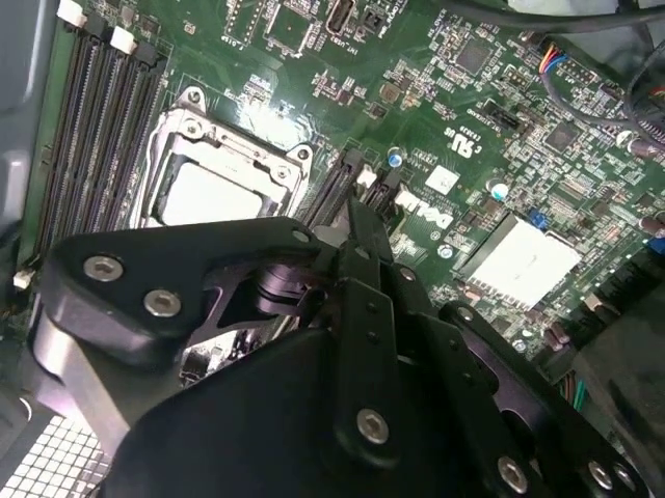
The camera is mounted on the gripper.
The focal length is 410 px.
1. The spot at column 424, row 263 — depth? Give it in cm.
23.0 centimeters
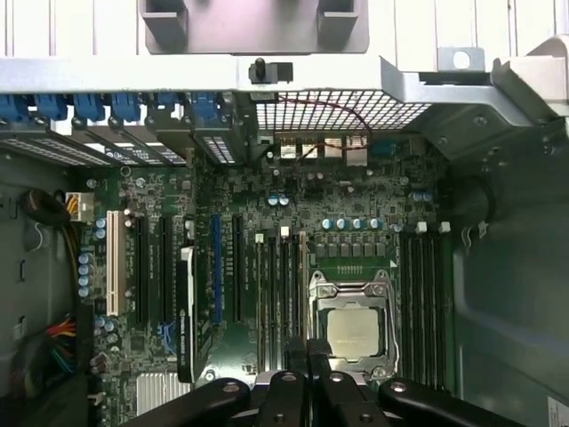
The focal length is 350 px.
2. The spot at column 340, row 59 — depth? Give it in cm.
15.8 centimeters
